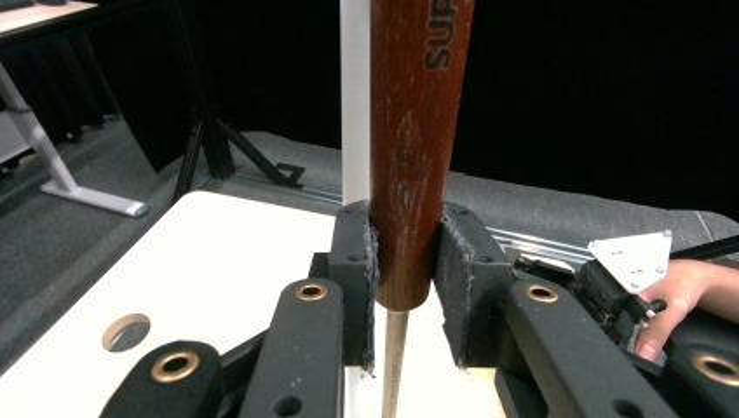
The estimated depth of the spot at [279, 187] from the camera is 179.3 cm.
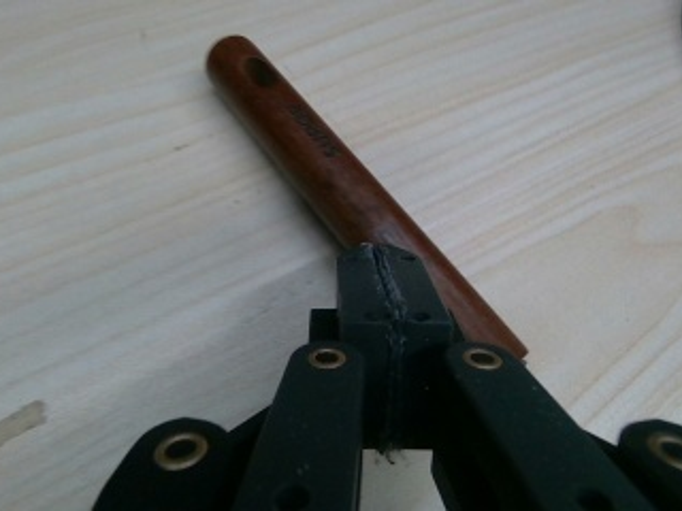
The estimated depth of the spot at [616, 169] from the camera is 15.9 cm.
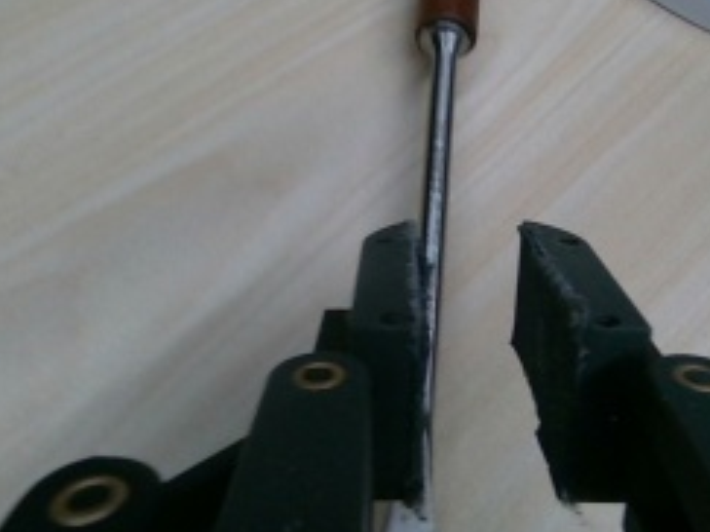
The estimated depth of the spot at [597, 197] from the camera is 17.2 cm.
